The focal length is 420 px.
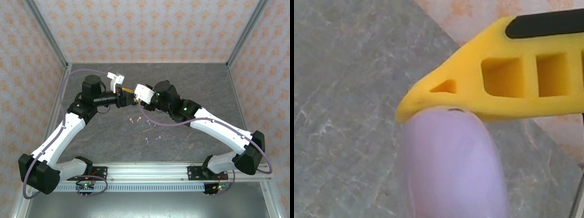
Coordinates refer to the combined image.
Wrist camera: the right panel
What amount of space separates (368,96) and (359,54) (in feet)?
0.241

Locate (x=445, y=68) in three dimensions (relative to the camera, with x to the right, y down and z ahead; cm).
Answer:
(0.2, -1.0, 10.6)

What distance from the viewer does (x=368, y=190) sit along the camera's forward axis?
0.469 meters

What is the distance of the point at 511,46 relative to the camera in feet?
0.340

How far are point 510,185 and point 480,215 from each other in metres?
0.550

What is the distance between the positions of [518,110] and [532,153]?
0.610 metres

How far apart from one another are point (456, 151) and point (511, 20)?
39mm

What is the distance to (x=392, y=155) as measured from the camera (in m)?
0.519

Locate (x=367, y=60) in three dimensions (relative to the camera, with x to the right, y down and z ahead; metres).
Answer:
(-0.101, -0.069, 0.596)

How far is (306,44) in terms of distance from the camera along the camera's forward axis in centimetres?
54.7

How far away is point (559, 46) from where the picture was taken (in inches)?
4.02

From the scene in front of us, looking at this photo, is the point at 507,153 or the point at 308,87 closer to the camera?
the point at 308,87

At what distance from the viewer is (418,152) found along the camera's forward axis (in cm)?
8.6

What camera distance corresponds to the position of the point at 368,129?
0.520 metres

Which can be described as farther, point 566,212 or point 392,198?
point 566,212

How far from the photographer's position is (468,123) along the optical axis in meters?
0.092

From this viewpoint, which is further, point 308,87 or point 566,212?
point 566,212

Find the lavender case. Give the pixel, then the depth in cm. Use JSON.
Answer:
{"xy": [451, 214], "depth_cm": 7.9}
